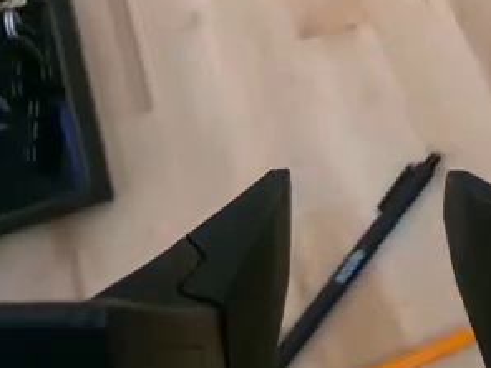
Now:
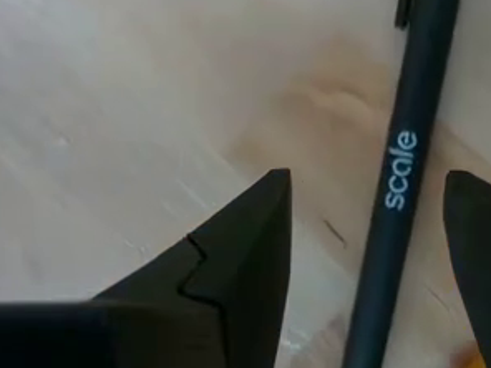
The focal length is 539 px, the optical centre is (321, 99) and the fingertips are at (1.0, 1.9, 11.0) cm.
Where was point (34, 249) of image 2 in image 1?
[163, 215]
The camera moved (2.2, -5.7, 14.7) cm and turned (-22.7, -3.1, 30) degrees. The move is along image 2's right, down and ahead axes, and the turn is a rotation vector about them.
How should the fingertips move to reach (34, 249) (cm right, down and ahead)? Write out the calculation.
In image 1: (163, 215)
Lens distortion: small
Without the rotation = (163, 215) rotated by (22.7, 3.1, -30) degrees = (219, 62)
Disparity in y = 62 − 249 = -187 px
Pixels from centre = 62 − 99 = -37 px
Depth = (focal length × move down − pixels from centre × move ahead) / disparity = (539 × (-5.7) − (-37) × 14.7) / (-187) = (-3072.3 − (-543.9)) / (-187) = -2528.4 / (-187) = 13.5 cm
Right of the camera = (x − centre x) × depth / focal length = (34 − 321) × 13.5 / 539 = -7.2 cm
Down from the camera = (y − centre y) × depth / focal length = (249 − 99) × 13.5 / 539 = 3.8 cm
From the fingertips = (right, down, depth) − fingertips = (-7.2, 3.8, 13.5) − (1.0, 1.9, 11.0) = (-8.2, 1.9, 2.5) cm
Between the fingers? no
